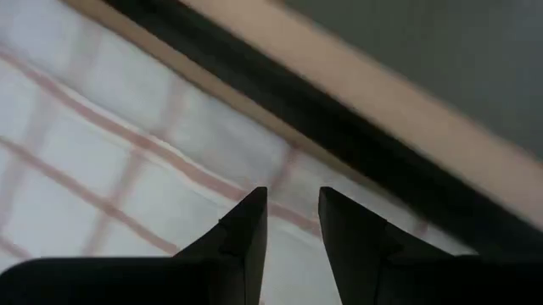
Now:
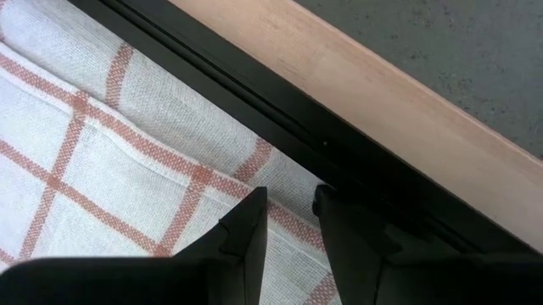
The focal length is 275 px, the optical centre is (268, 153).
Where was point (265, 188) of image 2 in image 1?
on the gripper
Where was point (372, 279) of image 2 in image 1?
on the gripper
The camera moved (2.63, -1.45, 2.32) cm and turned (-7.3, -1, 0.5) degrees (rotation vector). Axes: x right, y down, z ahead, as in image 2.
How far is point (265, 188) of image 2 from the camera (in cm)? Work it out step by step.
Match in image 1: it moves with the camera, so can't triangulate
Depth ≈ 10.1 cm
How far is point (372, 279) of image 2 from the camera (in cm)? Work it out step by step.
Match in image 1: it moves with the camera, so can't triangulate
Depth ≈ 6.3 cm
